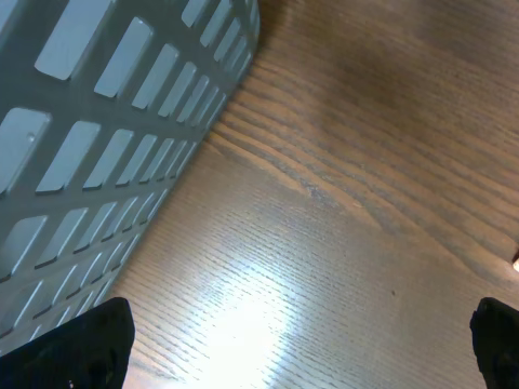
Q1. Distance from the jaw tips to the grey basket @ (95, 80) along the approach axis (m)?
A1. 0.049 m

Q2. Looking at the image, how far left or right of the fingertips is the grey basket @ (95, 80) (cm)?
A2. 6.6 cm to the left

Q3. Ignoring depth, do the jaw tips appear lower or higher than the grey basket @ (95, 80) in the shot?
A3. lower

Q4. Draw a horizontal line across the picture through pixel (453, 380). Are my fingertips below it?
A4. no

